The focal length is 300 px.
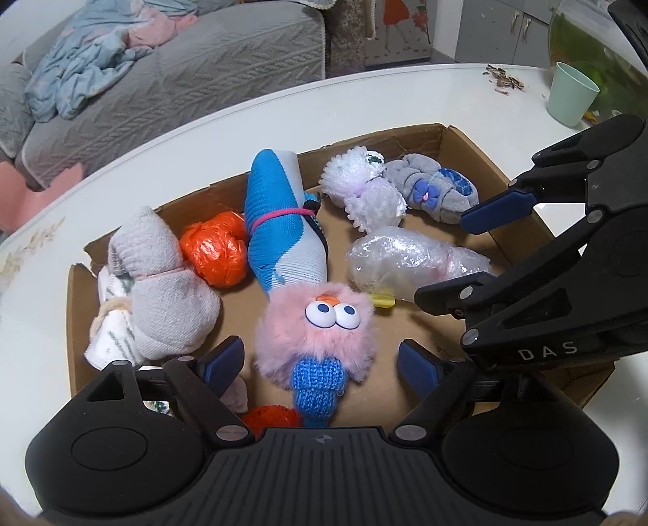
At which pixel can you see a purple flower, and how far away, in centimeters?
(432,189), 19.5 centimeters

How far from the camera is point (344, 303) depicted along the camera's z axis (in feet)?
0.520

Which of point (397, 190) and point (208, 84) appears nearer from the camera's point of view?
point (397, 190)

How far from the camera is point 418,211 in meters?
0.225

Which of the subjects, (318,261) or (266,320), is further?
(318,261)

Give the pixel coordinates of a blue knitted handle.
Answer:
(317, 386)

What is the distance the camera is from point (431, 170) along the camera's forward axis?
0.658ft

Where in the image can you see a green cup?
(572, 95)

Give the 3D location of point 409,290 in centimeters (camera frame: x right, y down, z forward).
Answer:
(5.2, 0.9, 17.8)

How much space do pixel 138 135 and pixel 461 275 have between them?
105.1 cm

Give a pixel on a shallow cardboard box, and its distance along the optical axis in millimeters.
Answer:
(454, 139), 209 millimeters

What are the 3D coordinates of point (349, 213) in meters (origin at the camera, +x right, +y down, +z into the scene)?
(0.017, -0.039, 0.190)

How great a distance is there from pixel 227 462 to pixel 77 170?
3.626 feet

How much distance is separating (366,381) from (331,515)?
0.459 ft

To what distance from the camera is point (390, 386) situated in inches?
6.70

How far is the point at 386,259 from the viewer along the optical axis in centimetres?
17.0

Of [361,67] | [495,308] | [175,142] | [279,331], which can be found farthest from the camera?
[361,67]

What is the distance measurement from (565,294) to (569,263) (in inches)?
0.89

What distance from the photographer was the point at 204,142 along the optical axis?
0.297m

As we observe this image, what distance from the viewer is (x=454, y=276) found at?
0.171m

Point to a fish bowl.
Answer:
(586, 52)

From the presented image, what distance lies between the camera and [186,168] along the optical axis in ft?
0.916
